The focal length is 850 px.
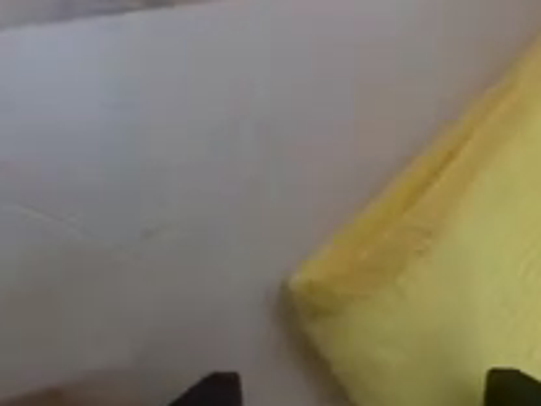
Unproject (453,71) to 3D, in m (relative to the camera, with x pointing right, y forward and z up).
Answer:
(0.025, 0.114, 0.017)

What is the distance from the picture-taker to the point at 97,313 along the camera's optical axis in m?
0.097

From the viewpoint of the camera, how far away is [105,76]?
0.100 m

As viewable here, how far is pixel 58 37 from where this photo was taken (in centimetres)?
9.9

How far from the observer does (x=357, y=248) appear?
0.107 metres

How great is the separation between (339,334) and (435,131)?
0.030 metres

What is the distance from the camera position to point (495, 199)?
0.113 m

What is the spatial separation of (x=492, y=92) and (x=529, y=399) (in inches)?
1.72

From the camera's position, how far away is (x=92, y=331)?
9.6 cm

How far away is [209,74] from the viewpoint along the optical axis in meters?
0.104

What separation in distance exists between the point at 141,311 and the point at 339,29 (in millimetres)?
44

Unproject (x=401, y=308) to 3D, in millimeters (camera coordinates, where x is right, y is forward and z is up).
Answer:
(17, 106, -13)

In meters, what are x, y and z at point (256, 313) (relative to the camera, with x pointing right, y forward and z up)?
(-0.002, 0.102, -0.014)

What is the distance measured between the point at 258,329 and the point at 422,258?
0.076 feet

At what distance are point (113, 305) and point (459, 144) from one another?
0.050 metres

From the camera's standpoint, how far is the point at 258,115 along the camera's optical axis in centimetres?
10.5

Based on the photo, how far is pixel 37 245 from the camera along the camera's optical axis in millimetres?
96
